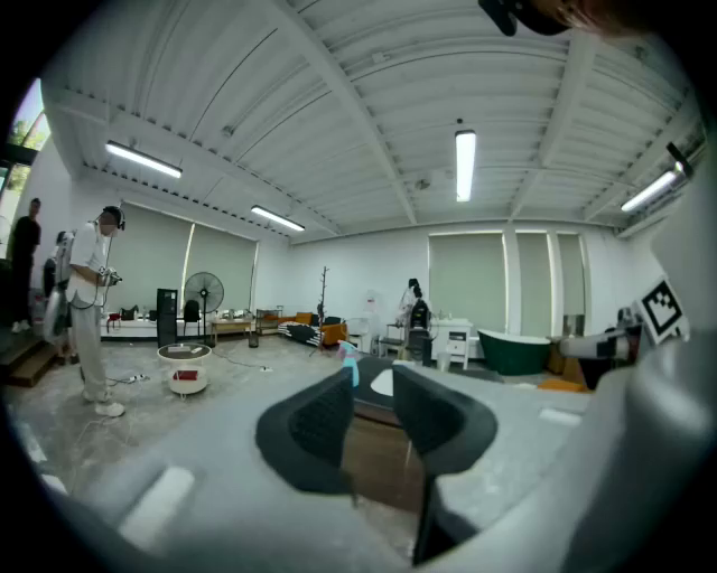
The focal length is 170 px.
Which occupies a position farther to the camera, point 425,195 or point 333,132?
point 425,195

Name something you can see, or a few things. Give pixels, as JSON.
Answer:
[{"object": "bottle", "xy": [353, 368]}]

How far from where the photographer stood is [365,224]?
3.75 meters

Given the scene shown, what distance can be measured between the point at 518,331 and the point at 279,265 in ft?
19.11

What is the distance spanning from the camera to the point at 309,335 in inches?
132.27

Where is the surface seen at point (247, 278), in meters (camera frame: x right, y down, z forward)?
(-3.002, -0.092, 3.745)

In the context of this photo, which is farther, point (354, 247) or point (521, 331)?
point (354, 247)

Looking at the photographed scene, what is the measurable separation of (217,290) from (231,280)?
931mm

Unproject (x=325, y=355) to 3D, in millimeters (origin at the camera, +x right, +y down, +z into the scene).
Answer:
(-752, 1352, 2912)

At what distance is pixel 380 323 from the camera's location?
3465 mm

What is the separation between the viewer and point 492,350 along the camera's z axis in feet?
7.01

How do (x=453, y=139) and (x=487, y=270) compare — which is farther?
(x=487, y=270)

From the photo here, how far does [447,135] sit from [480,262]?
2.42 meters

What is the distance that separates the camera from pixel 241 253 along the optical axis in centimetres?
359.3

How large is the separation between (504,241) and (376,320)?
10.033ft

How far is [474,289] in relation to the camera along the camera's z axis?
2.97 metres

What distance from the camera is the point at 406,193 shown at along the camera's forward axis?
2.44 meters

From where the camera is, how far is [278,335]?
3.94 meters
